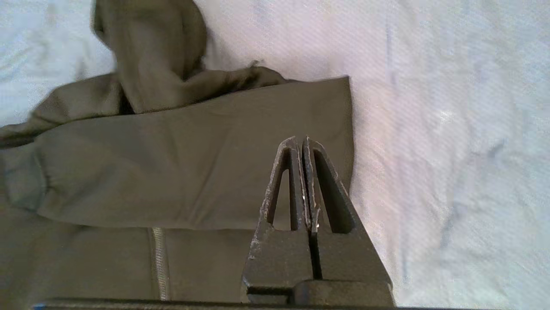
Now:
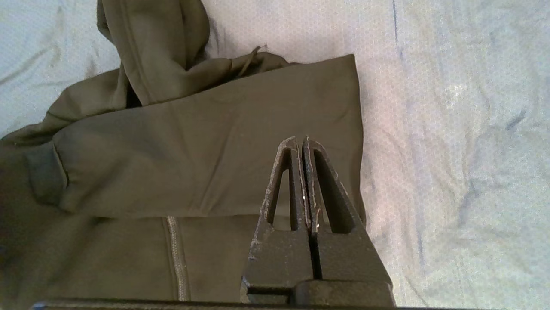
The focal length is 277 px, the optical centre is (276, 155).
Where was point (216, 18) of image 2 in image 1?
[214, 28]
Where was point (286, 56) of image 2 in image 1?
[283, 72]
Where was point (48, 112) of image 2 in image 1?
[31, 112]
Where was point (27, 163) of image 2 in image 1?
[3, 165]
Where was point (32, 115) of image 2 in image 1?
[12, 114]
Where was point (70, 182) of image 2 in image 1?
[50, 188]
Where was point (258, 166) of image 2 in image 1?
[249, 180]
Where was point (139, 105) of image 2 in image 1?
[132, 112]
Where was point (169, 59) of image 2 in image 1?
[166, 68]
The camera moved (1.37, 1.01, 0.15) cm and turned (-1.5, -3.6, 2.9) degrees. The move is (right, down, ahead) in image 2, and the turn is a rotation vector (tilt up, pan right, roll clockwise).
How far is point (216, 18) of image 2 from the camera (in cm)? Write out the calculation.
In image 1: (214, 28)
Lens distortion: small
Corrected for the turn = (214, 28) rotated by (1.5, 3.6, -2.9) degrees = (225, 24)
Shift in x = 225 − 216 = 9 px, too small to triangulate
Depth ≈ 43.4 cm
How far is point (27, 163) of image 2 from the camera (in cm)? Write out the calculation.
In image 1: (3, 165)
Lens distortion: small
Corrected for the turn = (3, 165) rotated by (1.5, 3.6, -2.9) degrees = (36, 170)
Shift in x = 36 − 27 = 9 px, too small to triangulate
Depth ≈ 40.5 cm
